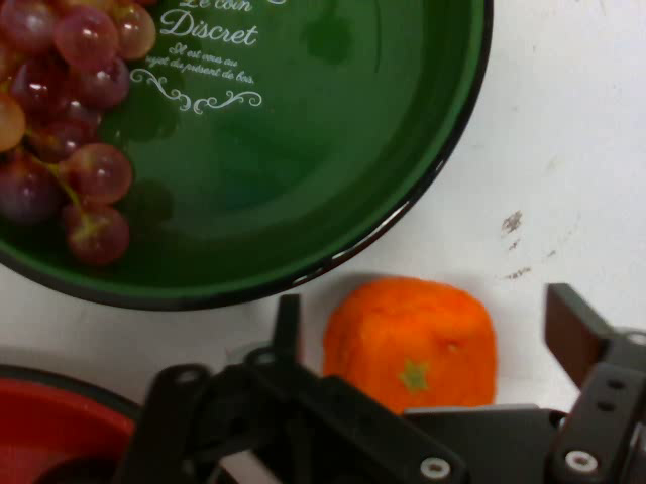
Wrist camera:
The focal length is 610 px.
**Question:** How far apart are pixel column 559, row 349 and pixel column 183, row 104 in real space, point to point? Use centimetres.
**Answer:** approx 16 centimetres

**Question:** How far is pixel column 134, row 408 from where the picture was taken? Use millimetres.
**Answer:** Maybe 197 millimetres.

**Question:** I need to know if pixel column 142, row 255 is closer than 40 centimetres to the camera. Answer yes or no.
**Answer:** yes

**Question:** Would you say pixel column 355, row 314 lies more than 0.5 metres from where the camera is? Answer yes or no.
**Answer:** no

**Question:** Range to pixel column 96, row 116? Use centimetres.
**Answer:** Maybe 22 centimetres.

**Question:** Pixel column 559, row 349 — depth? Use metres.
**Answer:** Maybe 0.17 metres.

